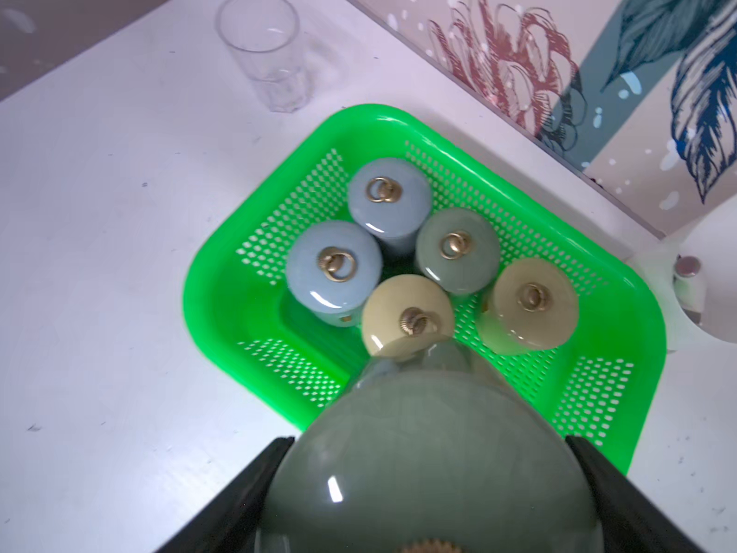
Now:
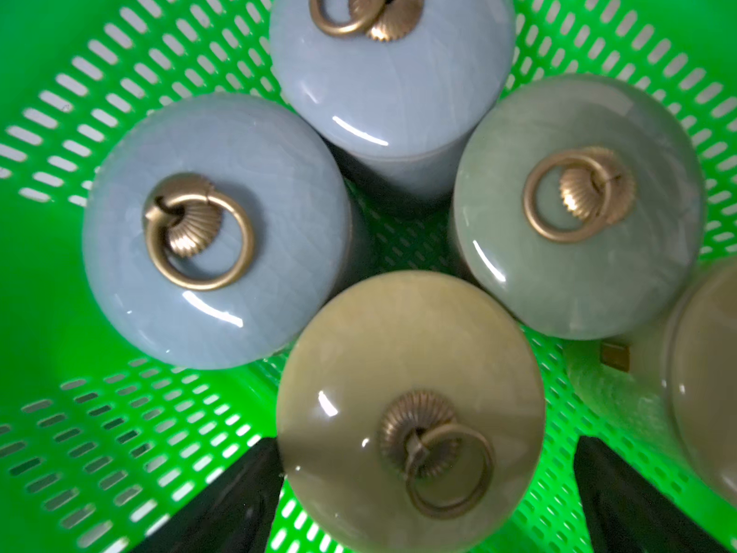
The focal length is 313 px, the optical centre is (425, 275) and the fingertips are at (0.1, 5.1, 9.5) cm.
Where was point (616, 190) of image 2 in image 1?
[465, 243]
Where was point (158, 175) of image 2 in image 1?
[320, 248]
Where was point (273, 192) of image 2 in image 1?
[359, 250]
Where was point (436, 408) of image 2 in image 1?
[415, 309]
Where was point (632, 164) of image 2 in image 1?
[472, 235]
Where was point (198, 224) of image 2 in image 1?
[336, 262]
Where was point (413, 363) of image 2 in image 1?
[409, 299]
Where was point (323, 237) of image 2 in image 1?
[375, 264]
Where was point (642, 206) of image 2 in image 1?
[476, 248]
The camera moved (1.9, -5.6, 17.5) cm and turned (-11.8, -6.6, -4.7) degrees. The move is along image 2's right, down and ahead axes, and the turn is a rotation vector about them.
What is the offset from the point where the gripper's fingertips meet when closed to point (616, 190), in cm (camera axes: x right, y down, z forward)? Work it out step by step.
Same point in image 1: (465, 243)
Lens distortion: small
Without the rotation = (465, 243) rotated by (11.8, 6.6, 4.7) degrees = (510, 179)
Shift in x = 510 - 616 = -106 px
Pixels from centre = 510 - 425 = 85 px
Depth = (focal length * move right - pixels from centre * move ahead) / shift = (313 * 1.9 - 85 * 17.5) / (-106) = (594.7 - 1487.5) / (-106) = -892.8 / (-106) = 8.4 cm
Right of the camera: about 5.1 cm
Down from the camera: about -2.1 cm
Offset = (right, down, depth) - fingertips = (5.1, -2.1, 8.4) - (0.1, 5.1, 9.5) = (5.0, -7.2, -1.1) cm
Would the fingertips close on that exact spot? no
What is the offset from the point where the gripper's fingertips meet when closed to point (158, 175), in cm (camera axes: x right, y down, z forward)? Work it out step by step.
Same point in image 1: (320, 248)
Lens distortion: small
Without the rotation = (320, 248) rotated by (11.8, 6.6, 4.7) degrees = (361, 176)
Shift in x = 361 - 158 = 203 px
Pixels from centre = 361 - 425 = -64 px
Depth = (focal length * move right - pixels from centre * move ahead) / shift = (313 * 1.9 - (-64) * 17.5) / 203 = (594.7 - (-1120)) / 203 = 1714.7 / 203 = 8.4 cm
Right of the camera: about -7.2 cm
Down from the camera: about -2.5 cm
Offset = (right, down, depth) - fingertips = (-7.2, -2.5, 8.4) - (0.1, 5.1, 9.5) = (-7.3, -7.6, -1.1) cm
Would the fingertips close on that exact spot? no
